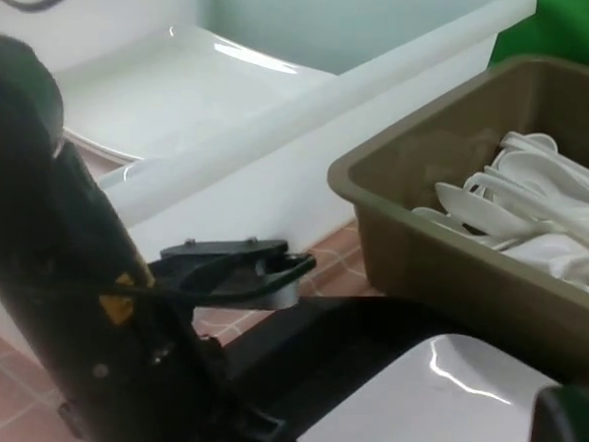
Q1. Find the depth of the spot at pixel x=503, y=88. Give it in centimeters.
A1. around 71.8 centimeters

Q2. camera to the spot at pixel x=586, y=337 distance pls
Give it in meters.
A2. around 0.526 meters

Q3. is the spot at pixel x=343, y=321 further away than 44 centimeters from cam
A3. yep

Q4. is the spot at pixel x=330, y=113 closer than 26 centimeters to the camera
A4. nope

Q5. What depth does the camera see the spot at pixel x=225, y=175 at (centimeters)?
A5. around 50.4 centimeters

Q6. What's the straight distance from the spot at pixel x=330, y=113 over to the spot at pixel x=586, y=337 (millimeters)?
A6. around 201 millimeters

